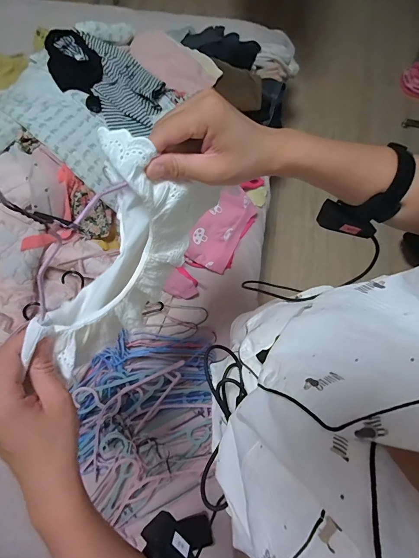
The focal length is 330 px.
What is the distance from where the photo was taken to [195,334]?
3.099ft

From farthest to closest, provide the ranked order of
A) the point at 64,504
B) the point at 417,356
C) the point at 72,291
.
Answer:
the point at 72,291, the point at 64,504, the point at 417,356

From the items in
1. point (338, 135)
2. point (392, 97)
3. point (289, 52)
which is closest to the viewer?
point (289, 52)

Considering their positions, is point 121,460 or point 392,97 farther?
point 392,97

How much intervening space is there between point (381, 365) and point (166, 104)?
0.87 meters

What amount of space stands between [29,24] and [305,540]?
5.183 ft

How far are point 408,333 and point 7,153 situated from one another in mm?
949

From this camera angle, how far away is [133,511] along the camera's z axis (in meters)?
0.82

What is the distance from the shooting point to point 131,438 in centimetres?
79.4

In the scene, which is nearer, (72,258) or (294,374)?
(294,374)

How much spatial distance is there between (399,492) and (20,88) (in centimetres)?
106.4

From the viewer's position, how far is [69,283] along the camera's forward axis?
91.4 cm

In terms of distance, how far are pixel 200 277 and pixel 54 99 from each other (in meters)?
0.59

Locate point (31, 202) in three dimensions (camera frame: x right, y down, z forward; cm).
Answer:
(-43.3, -18.7, 80.2)

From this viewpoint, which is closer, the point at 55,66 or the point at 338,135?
the point at 55,66

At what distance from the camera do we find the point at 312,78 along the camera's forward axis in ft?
6.22

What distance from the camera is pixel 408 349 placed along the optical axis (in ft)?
0.75

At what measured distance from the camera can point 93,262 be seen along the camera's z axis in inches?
34.05

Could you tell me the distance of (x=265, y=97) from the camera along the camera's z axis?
3.482 ft

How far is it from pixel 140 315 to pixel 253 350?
0.517 feet

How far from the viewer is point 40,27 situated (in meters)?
1.12

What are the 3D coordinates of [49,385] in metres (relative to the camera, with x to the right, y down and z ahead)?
(-0.142, 0.095, 0.292)

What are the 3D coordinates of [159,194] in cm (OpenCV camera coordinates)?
(-4.6, -7.8, 30.3)
